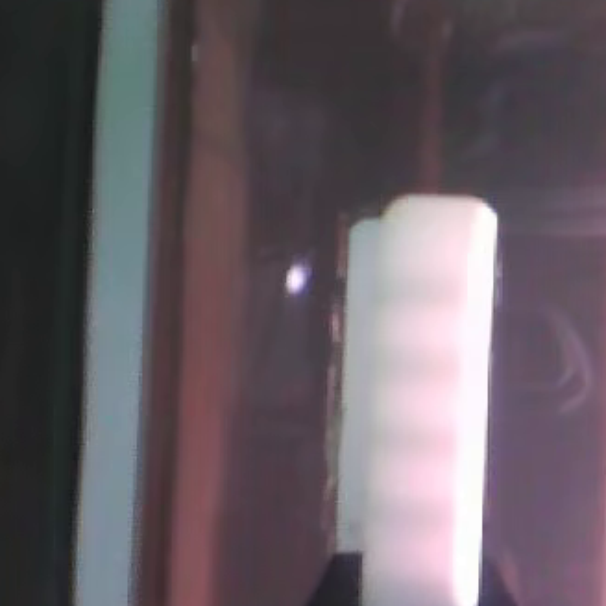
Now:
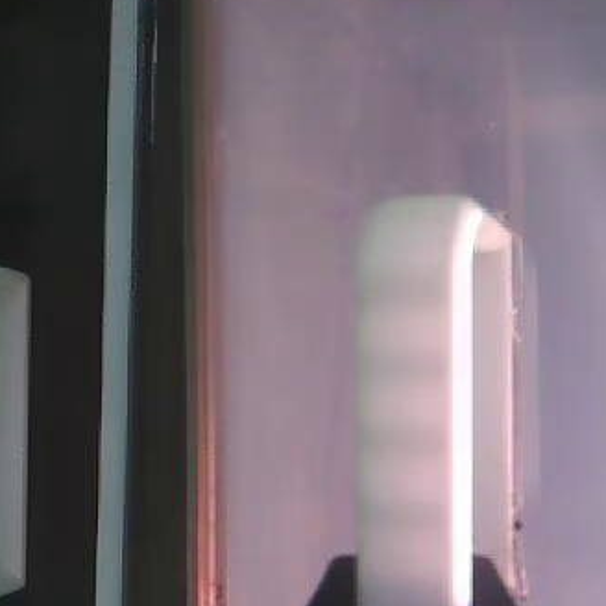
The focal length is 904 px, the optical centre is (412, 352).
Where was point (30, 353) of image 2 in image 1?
out of view
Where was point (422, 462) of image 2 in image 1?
moved
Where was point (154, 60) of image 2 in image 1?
out of view
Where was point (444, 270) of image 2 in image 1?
moved
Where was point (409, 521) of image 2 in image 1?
moved
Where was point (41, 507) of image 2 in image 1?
out of view
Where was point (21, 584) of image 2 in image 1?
out of view
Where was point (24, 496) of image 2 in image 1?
out of view
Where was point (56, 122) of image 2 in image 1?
out of view
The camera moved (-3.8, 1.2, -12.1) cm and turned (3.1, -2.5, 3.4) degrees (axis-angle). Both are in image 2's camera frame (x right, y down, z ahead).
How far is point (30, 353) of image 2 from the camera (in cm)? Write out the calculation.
Same point in image 1: out of view, so can't triangulate
Depth ~ 29.0 cm
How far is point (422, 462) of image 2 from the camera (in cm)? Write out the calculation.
Same point in image 1: it moved, so can't triangulate
Depth ~ 9.9 cm
